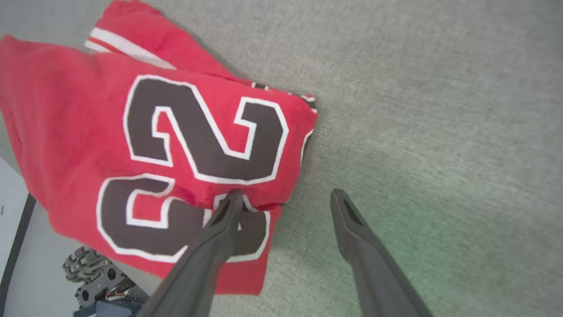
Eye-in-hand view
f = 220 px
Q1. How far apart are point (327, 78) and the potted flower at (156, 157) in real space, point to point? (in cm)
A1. I can't find the potted flower in this picture.

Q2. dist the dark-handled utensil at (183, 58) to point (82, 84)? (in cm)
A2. I can't find the dark-handled utensil in this picture.

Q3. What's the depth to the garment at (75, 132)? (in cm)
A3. about 10.5 centimeters

